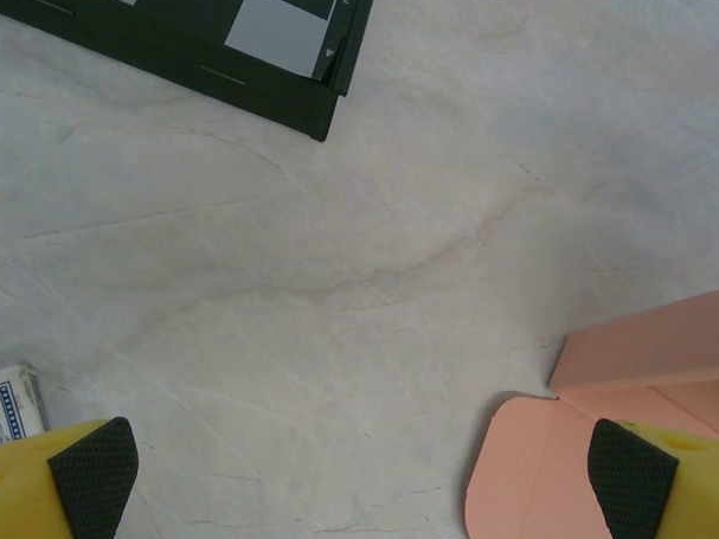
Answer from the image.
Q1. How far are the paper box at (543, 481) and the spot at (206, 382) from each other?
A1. 17.6 cm

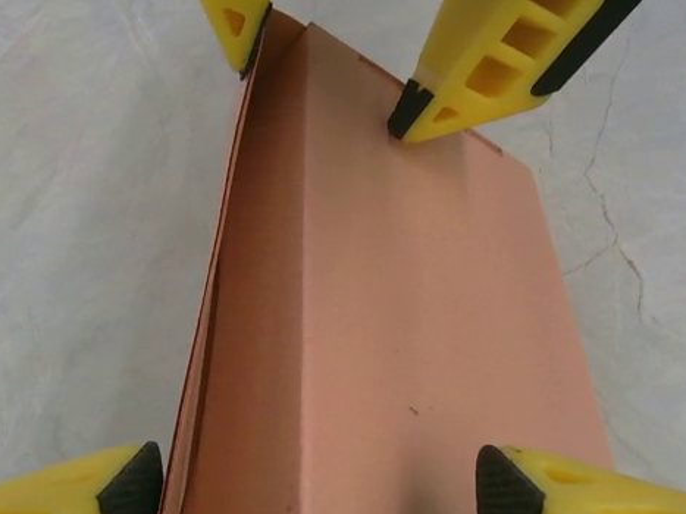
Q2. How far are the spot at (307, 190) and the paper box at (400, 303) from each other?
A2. 3.1 cm

